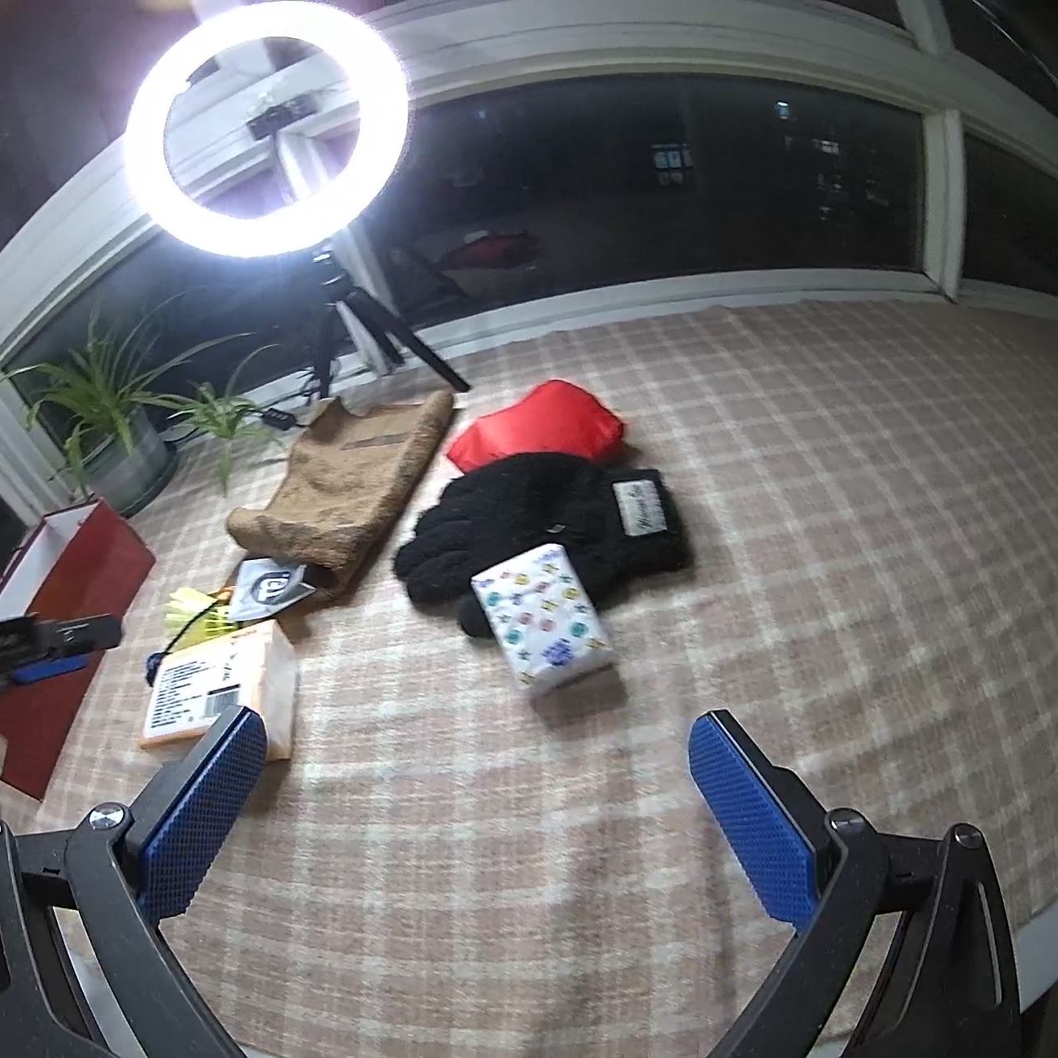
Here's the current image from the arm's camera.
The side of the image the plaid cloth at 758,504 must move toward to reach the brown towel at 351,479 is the left.
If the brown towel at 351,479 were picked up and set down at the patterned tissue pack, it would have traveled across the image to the right.
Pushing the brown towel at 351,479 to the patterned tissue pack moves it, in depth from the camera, closer
